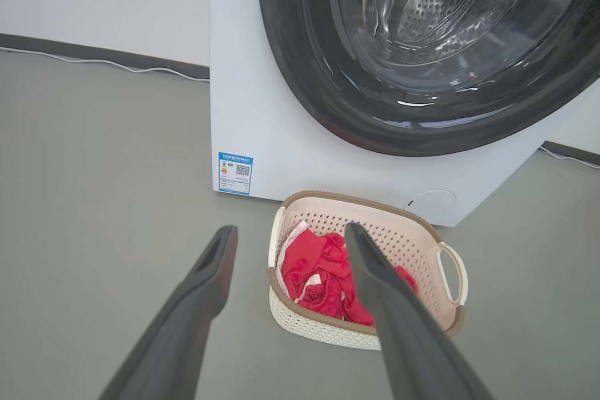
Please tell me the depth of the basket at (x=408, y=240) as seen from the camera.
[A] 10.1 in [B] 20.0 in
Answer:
[B]
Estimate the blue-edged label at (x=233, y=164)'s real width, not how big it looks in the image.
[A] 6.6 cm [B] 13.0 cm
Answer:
[A]
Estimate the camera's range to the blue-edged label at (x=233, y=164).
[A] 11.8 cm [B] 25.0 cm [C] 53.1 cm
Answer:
[C]
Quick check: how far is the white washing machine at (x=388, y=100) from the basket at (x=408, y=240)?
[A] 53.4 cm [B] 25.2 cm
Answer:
[B]
